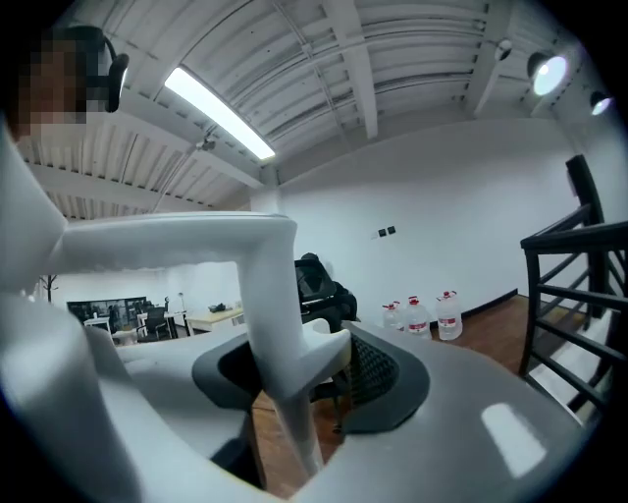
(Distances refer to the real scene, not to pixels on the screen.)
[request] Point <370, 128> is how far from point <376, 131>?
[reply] Around 0.4 ft.
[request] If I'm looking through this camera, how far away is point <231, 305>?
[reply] Roughly 8.6 ft from the viewpoint.
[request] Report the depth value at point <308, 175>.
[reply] 7.2 ft, roughly.
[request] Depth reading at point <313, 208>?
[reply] About 7.1 ft from the camera.
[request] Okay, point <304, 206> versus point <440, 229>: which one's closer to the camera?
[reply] Going with point <440, 229>.
